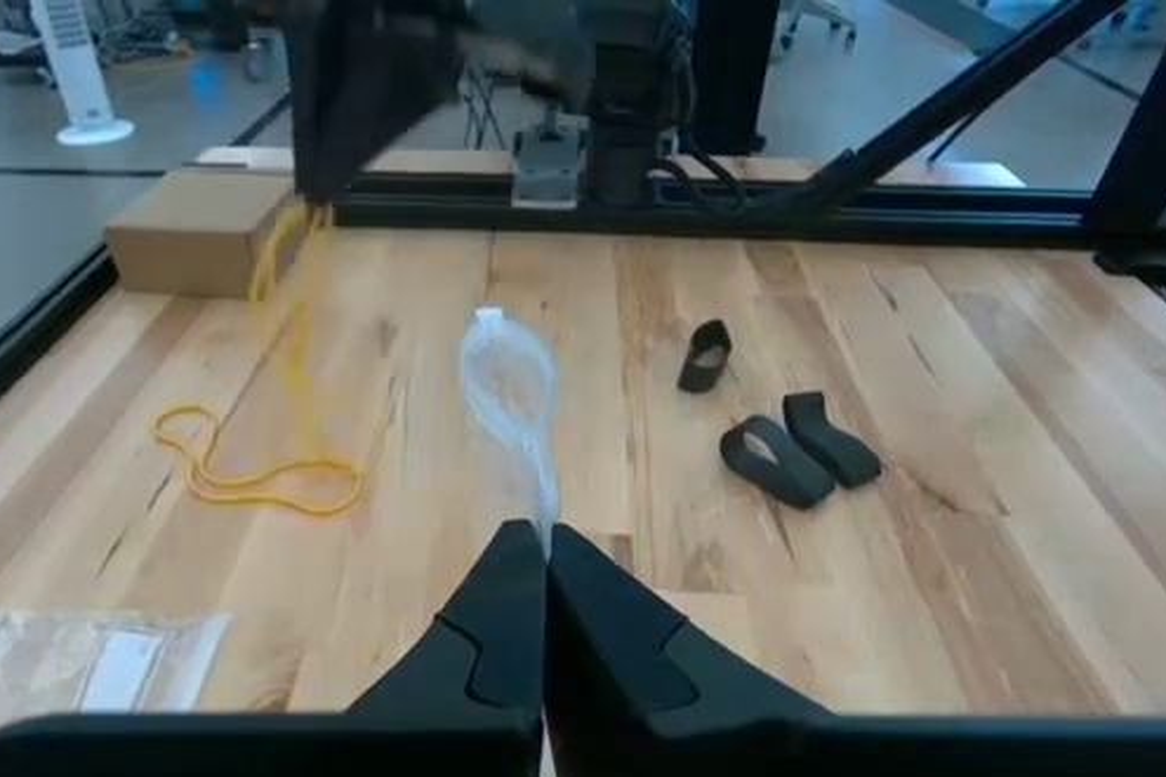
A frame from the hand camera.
[request] width of the cardboard box at (x=189, y=234)?
[reply] Somewhere near 10.8 cm.
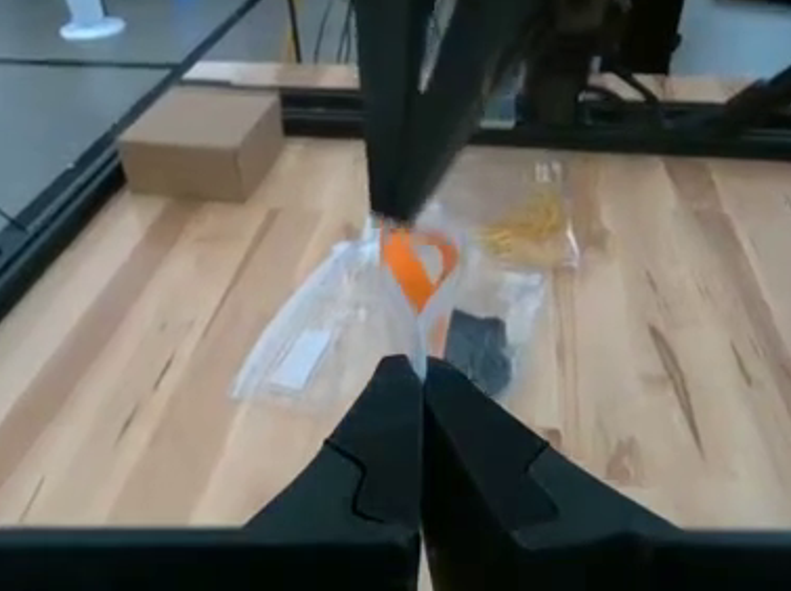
[request] width of the small cardboard box at (x=198, y=147)?
[reply] Somewhere near 13.7 cm.
